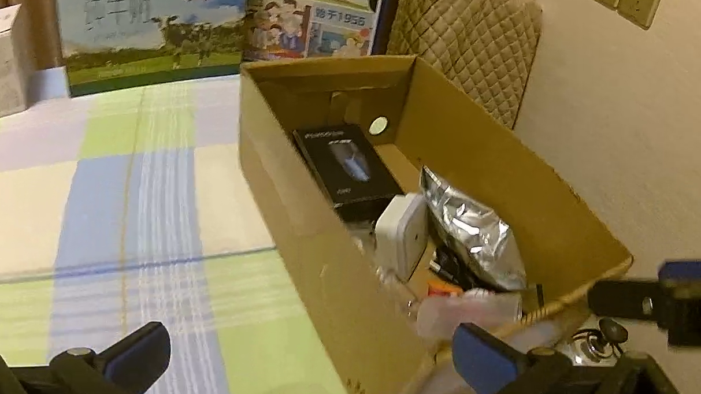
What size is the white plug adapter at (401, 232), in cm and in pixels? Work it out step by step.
Physical span ≈ 7.8 cm
Edges: (401, 196), (401, 282)
Apparent span = 282 - 196 = 86 px
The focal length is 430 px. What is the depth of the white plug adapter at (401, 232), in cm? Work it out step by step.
Distance = focal length × physical span / apparent span = 430 × 7.8 / 86 = 39.0 cm
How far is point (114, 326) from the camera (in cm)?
32.2
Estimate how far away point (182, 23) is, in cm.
54.6
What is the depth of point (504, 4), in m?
0.741
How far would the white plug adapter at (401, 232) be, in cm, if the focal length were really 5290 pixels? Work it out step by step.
Distance = focal length × physical span / apparent span = 5290 × 7.8 / 86 = 479.8 cm
